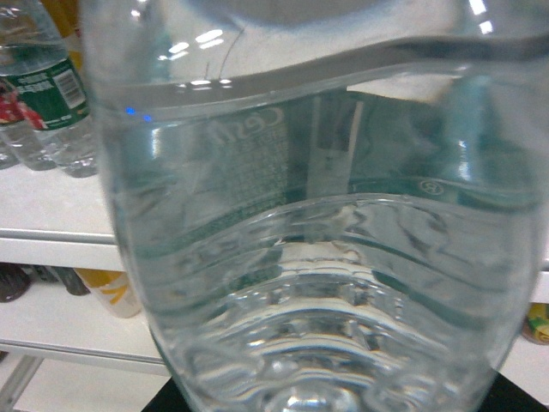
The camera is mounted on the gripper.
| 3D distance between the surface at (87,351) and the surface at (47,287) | 7 inches |
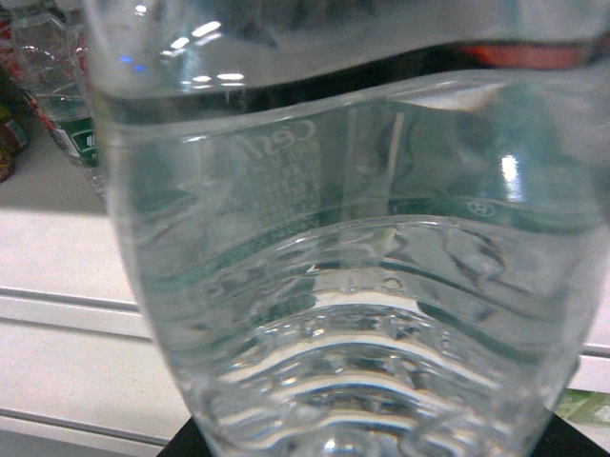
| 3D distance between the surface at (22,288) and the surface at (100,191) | 5 inches |
